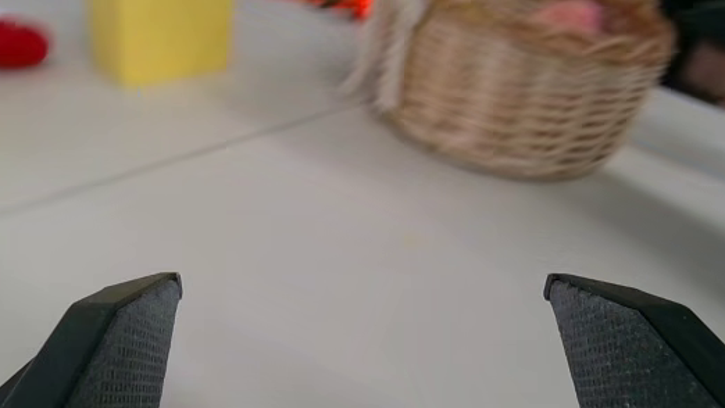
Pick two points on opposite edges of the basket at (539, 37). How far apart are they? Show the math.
Physical span ~ 19.6 cm
Endpoints: (370, 8), (669, 60)
Span in the image = sqrt((669 - 370)**2 + (60 - 8)**2) = 303 px
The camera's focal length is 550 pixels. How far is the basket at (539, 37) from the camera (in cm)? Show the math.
Depth = focal length * physical span / span in the image = 550 * 19.6 / 303 = 35.6 cm
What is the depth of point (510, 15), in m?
0.32
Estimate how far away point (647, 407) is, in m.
0.07
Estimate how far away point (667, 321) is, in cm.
7.3
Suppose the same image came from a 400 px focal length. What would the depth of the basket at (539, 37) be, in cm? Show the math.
Depth = focal length * physical span / span in the image = 400 * 19.6 / 303 = 25.9 cm
